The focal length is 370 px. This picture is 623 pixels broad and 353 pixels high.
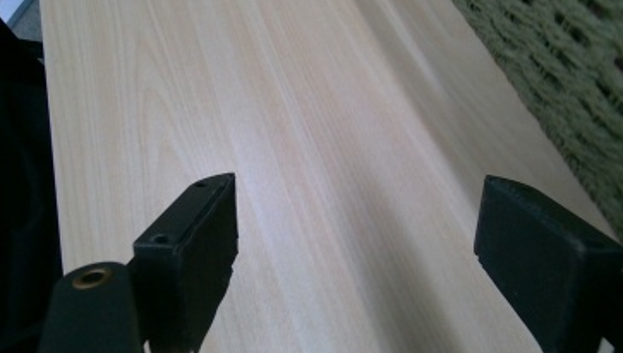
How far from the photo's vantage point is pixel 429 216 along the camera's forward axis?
159 millimetres

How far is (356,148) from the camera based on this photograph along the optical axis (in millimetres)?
177

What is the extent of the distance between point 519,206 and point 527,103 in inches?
3.96

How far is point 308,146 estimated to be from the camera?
184 mm

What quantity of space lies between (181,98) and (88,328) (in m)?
0.18

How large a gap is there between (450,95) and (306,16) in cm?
9.3

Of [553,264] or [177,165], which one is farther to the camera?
[177,165]

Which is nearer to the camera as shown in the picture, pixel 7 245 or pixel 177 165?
pixel 177 165

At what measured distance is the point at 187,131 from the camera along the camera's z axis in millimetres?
205

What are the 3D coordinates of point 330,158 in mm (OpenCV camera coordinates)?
(9, -9, 179)

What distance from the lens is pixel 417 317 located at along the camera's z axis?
0.487 ft

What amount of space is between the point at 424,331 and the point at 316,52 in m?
0.14

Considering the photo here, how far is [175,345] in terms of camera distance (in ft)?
0.23

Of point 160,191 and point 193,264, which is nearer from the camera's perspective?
point 193,264

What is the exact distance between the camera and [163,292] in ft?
0.23

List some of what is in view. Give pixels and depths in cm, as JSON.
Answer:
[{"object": "basket wall", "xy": [594, 76], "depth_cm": 11.4}]

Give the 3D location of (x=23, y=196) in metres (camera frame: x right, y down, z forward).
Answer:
(-0.227, 0.015, 0.298)

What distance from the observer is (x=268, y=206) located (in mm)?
179
